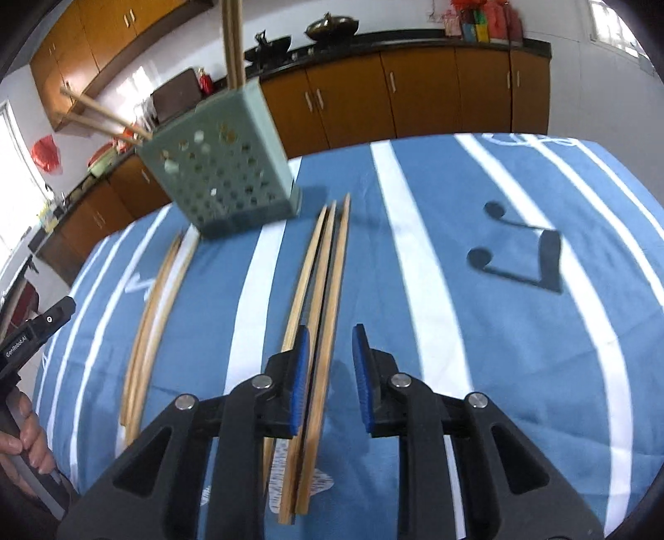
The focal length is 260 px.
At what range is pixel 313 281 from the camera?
0.196 meters

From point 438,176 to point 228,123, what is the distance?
0.218 meters

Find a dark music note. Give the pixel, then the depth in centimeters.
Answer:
(550,261), 14.7 centimeters

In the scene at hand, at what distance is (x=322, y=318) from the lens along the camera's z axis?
171 millimetres

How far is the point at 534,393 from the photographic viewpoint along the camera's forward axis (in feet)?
0.325

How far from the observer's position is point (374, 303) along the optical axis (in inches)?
6.76

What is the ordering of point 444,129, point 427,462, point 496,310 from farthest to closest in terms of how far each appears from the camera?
point 444,129
point 496,310
point 427,462

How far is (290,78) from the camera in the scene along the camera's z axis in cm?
98.0

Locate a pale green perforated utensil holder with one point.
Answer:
[220, 179]

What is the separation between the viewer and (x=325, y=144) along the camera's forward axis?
1272 millimetres

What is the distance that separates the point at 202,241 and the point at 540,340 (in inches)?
13.51

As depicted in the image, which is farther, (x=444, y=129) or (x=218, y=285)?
(x=444, y=129)

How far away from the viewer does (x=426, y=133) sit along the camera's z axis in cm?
121.9

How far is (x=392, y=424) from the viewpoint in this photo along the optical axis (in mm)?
65

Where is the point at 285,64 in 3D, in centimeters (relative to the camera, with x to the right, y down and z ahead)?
(-23.0, -104.2, 96.2)

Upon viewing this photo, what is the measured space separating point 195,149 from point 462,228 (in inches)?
9.66

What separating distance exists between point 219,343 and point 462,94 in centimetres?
155.2

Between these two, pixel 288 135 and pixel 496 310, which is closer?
pixel 496 310

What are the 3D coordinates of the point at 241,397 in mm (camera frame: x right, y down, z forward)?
(-28, 39, 69)
